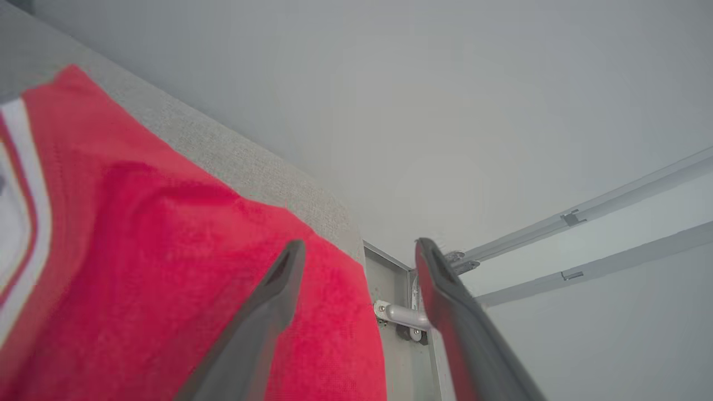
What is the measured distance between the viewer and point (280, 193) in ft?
0.849

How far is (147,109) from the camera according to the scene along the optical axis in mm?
216
